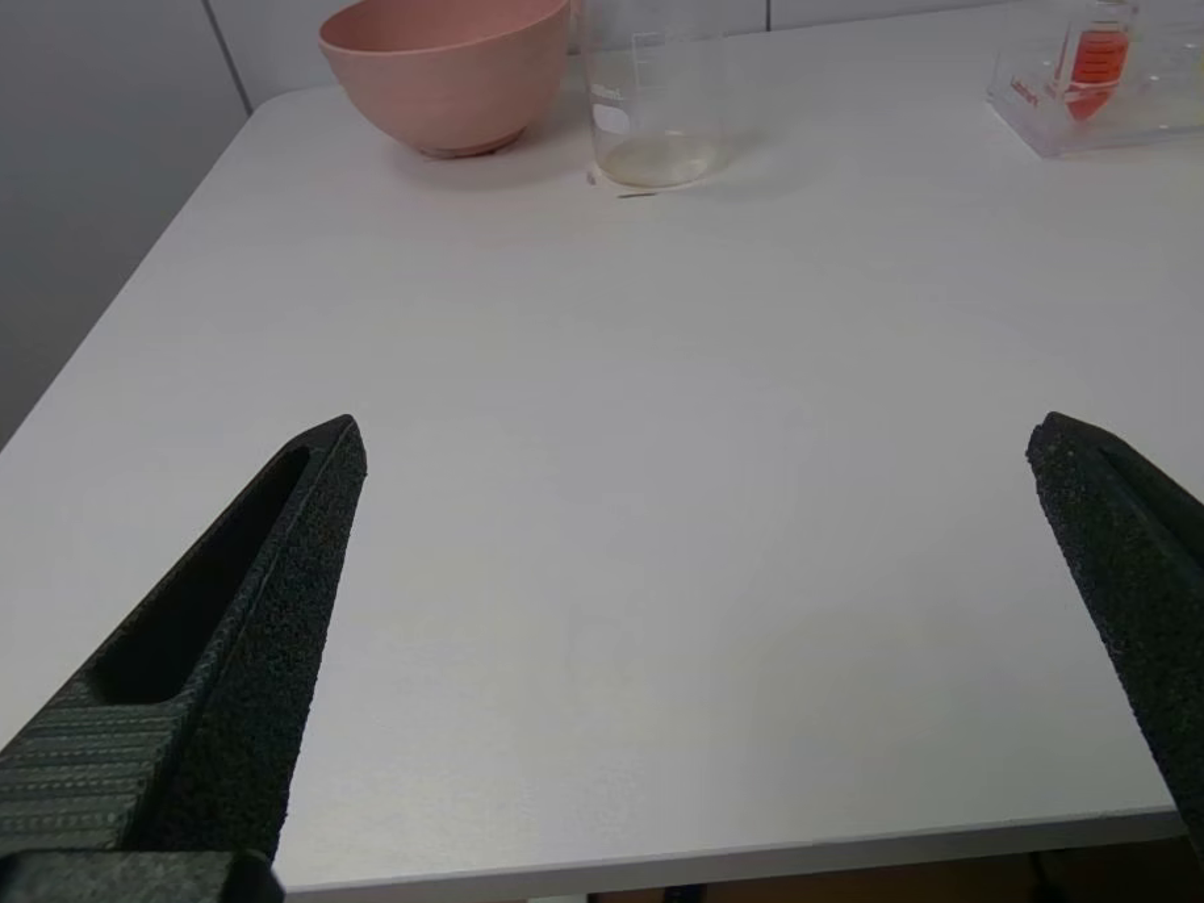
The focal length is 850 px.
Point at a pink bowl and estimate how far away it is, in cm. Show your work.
Location: (448, 67)
Edge pixels: (338, 78), (560, 78)
Size in pixels = 560 - 338 = 222 px
Actual size ≈ 12.4 cm
Distance = focal length × actual size / size in pixels = 850 × 12.4 / 222 = 47.5 cm
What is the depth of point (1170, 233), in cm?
37.0
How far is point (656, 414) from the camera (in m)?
0.323
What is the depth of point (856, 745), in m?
0.223
